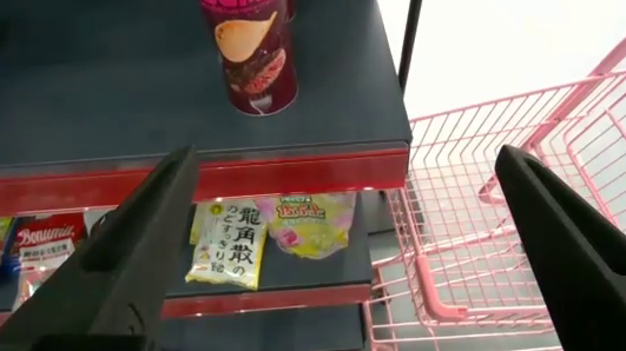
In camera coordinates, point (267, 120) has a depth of 13.7 in.
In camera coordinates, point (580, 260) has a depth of 3.2 in.
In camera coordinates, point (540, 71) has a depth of 70.7 in.
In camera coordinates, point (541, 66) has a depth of 71.2 in.
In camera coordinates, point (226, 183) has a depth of 13.2 in.
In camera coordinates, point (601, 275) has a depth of 3.0 in.
